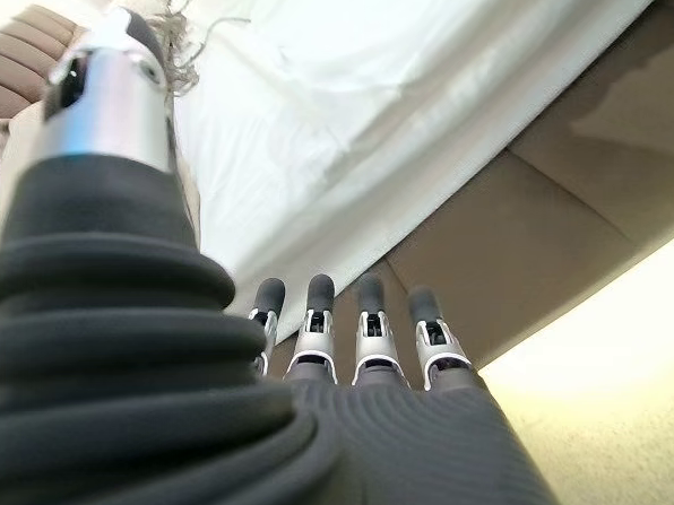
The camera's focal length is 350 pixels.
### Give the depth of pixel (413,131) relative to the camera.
0.418 m

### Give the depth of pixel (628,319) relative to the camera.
0.516 m

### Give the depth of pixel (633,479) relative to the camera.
0.470 m

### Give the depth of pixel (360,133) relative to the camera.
0.404 m

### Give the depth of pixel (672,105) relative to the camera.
0.368 m

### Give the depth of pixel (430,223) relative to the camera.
0.483 m

